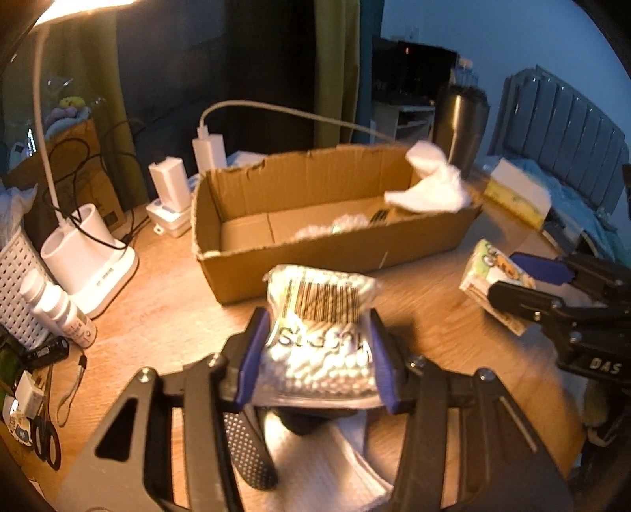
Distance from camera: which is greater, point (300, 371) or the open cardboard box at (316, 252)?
It would be the open cardboard box at (316, 252).
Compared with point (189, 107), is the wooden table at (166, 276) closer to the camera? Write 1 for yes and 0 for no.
1
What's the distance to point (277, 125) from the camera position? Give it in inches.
Somewhere near 30.7 in.
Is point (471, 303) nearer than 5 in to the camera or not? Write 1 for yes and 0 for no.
0
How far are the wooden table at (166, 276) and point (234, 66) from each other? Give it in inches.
Best guess: 27.3 in.
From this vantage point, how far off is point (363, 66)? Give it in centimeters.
72.9 cm.
